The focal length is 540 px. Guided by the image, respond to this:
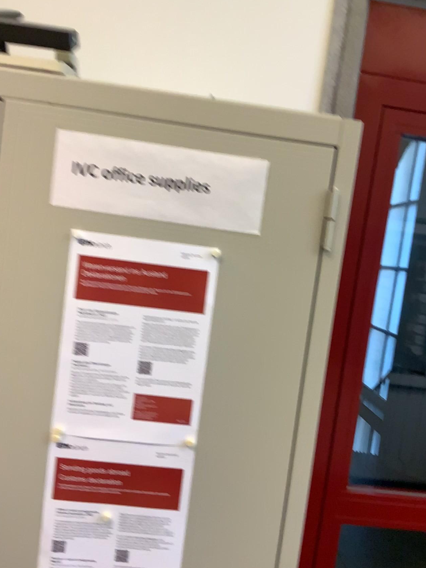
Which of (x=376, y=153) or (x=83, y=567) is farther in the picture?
(x=376, y=153)

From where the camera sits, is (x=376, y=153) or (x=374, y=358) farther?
(x=374, y=358)

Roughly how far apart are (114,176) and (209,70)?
641mm

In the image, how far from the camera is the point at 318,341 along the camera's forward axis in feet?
2.60

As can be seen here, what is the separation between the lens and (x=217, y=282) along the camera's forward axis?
2.56ft

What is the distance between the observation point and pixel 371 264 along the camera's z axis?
143 centimetres

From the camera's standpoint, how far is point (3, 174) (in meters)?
0.76

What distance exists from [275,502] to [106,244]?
458 millimetres

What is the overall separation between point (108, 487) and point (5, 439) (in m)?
0.17

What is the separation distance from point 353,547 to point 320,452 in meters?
2.26

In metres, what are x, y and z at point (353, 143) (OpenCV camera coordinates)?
(0.20, -0.20, 0.78)

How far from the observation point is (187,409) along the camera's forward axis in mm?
790

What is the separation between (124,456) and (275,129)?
52 centimetres

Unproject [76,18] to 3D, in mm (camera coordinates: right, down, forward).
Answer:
(-316, -616, 1259)

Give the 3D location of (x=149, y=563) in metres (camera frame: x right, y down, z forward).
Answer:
(-0.10, 0.42, 0.81)

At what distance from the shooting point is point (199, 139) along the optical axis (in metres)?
0.76

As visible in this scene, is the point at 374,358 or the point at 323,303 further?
the point at 374,358

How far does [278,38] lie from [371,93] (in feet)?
0.93

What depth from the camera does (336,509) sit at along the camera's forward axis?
1455 millimetres

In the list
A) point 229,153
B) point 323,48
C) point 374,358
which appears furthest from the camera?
point 374,358

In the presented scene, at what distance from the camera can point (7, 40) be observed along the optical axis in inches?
33.8

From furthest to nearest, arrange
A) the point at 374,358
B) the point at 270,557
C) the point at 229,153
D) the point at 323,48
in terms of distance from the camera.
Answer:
1. the point at 374,358
2. the point at 323,48
3. the point at 270,557
4. the point at 229,153

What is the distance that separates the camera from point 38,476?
0.79 metres
